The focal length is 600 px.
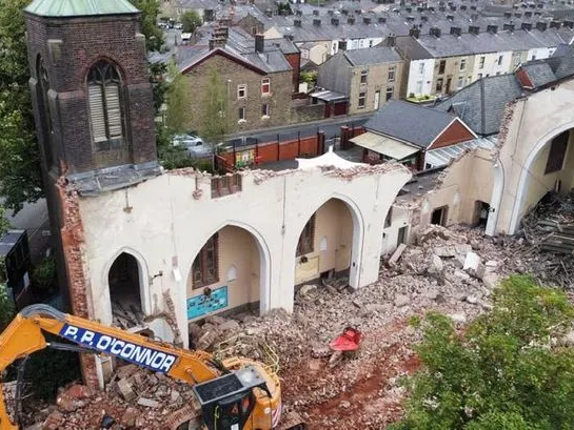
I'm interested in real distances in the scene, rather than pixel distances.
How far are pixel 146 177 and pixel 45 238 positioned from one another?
16428 mm

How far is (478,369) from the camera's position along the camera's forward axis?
452 inches

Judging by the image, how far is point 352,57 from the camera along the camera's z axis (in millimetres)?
54927

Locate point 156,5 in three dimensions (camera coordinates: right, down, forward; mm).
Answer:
(-6696, -10745, 30590)

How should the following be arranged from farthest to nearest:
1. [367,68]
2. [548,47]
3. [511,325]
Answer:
1. [548,47]
2. [367,68]
3. [511,325]

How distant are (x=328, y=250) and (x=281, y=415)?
9.05 m

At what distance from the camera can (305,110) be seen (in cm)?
5468

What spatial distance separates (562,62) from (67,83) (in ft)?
125

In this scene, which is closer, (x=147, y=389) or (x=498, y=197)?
(x=147, y=389)

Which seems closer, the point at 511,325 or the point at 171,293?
the point at 511,325

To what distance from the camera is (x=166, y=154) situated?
32293mm

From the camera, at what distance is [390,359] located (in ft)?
70.4

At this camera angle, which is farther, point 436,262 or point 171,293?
point 436,262

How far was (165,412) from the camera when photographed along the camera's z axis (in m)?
18.6

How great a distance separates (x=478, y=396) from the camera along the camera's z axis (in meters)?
11.0

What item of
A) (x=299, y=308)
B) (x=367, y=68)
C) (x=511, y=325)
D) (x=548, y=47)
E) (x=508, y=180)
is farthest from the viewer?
(x=548, y=47)

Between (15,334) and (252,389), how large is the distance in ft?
20.0

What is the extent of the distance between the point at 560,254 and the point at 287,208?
13686 mm

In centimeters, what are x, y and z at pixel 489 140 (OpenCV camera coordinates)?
(1472, -544, 4338)

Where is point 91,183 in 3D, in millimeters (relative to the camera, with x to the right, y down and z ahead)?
(-5851, -943, 17823)

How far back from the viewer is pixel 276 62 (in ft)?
168

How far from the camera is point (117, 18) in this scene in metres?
17.0

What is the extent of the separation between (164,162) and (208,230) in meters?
11.8
